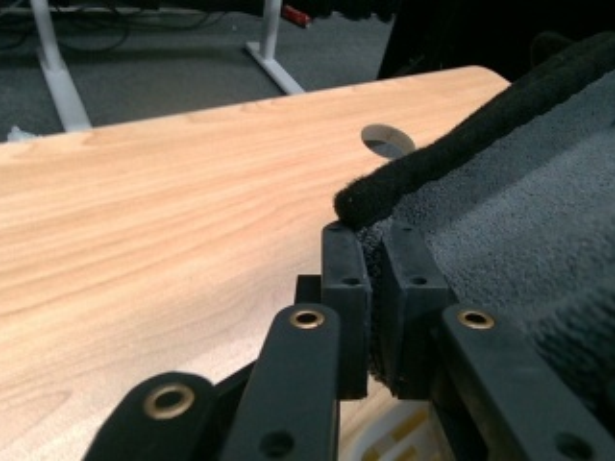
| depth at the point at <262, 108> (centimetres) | 35 |
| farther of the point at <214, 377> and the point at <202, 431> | point at <214, 377> |
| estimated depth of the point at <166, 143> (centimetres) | 30 |
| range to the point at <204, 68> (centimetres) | 156 |
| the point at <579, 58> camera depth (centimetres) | 13 |
